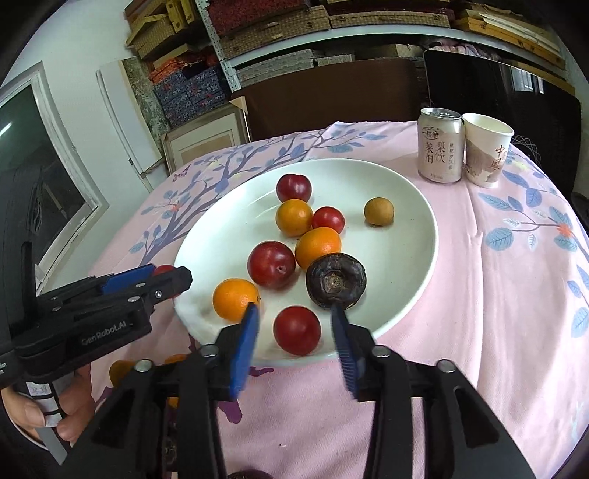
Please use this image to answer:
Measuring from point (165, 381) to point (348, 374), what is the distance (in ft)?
0.223

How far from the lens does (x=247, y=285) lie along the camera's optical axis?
6.65 inches

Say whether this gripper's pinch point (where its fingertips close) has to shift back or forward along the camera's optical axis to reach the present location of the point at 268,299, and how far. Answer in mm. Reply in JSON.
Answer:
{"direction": "forward", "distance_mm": 61}

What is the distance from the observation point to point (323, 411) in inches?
4.84

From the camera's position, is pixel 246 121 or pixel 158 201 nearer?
pixel 158 201

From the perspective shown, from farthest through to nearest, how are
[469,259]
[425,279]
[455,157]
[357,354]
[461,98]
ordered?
[461,98] > [455,157] > [469,259] > [425,279] > [357,354]

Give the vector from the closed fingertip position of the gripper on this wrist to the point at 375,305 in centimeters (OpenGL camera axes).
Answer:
(5.6, -0.3, -2.4)

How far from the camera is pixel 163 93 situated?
1034 millimetres

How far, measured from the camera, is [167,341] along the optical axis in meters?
0.191

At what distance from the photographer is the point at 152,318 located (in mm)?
218

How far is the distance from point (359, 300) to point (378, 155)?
0.849 ft

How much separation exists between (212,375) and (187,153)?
1.413 metres

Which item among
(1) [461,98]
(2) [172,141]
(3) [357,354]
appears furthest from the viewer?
(2) [172,141]

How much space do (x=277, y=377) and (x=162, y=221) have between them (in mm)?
363

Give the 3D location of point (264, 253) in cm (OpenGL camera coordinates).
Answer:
(-2.5, -0.2, -17.8)

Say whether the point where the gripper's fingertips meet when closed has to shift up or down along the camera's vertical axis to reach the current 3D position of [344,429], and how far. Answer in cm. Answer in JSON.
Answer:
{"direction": "down", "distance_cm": 7.7}

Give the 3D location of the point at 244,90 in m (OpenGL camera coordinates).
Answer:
(-0.261, 0.813, -0.915)

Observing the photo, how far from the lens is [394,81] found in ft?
2.280

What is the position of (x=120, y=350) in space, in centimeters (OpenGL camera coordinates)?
(-21.5, -12.2, -19.6)

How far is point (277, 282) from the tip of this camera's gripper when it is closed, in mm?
53

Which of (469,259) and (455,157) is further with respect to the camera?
(455,157)

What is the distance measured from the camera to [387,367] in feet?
0.222

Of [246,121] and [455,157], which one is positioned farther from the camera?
[246,121]

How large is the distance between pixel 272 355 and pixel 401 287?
0.100 metres

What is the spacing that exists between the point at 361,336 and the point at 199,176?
19.45 inches

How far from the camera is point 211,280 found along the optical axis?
220 mm

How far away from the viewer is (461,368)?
10.9 centimetres
